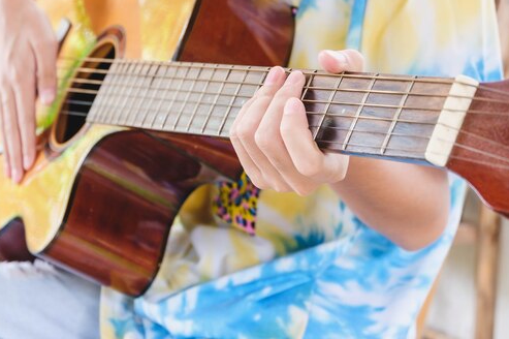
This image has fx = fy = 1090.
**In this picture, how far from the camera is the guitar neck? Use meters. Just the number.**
1.21

